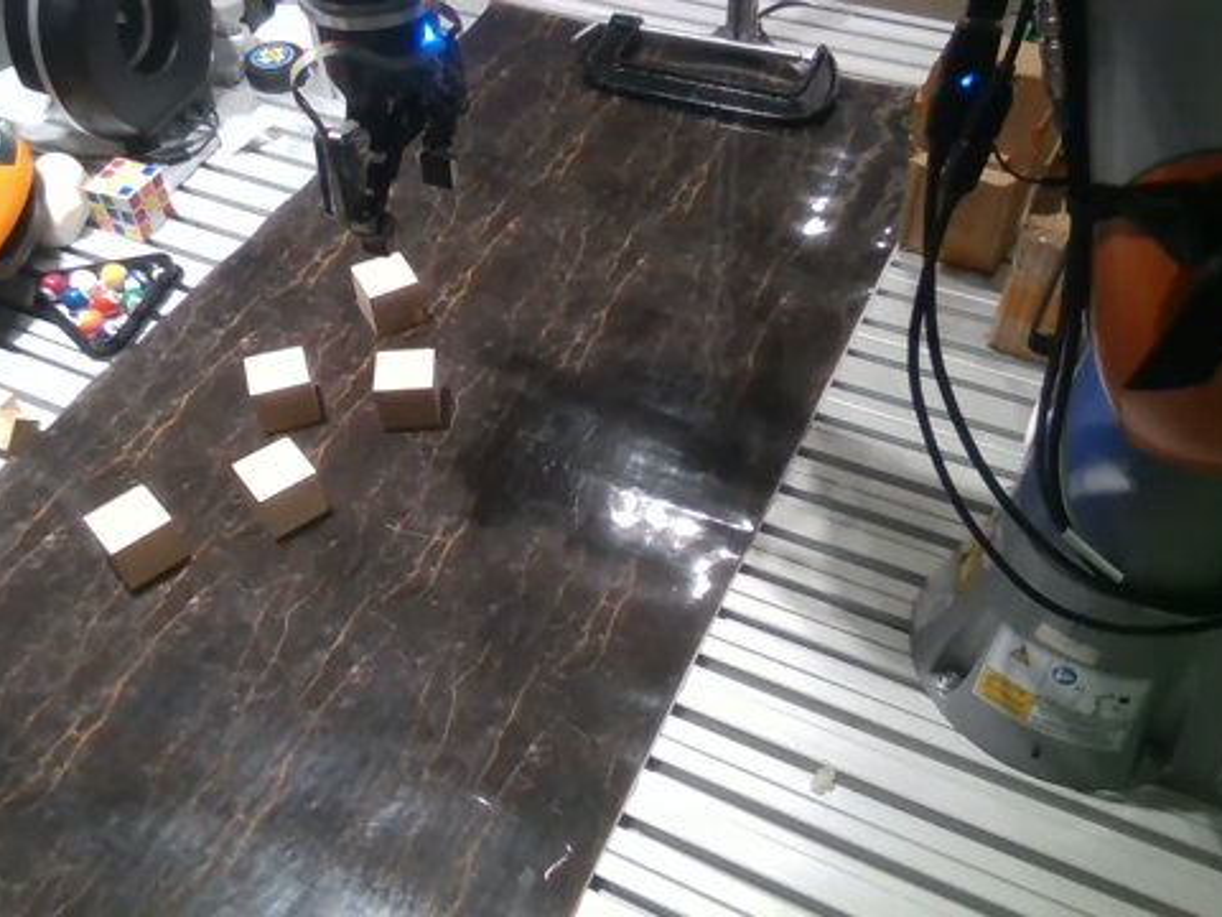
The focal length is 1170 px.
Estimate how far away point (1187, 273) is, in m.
0.47
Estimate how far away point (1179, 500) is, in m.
0.52
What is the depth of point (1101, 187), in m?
0.49
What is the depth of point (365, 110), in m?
0.73
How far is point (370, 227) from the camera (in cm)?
78.4
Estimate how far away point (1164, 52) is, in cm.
45.2
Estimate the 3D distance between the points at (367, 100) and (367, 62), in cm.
2.6
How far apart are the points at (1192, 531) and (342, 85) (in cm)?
53.8
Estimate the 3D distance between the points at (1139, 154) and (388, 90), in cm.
43.6
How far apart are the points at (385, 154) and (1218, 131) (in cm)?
48.5
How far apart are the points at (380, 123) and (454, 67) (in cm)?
8.9
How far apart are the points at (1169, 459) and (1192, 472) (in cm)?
1.0
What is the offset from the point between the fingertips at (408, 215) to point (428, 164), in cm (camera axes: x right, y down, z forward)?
1.3, -4.1, 1.6
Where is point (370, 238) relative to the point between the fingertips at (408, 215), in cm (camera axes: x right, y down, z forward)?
-1.9, 2.6, -4.9
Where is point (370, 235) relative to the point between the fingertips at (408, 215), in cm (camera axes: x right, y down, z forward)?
-1.9, 2.4, -5.0
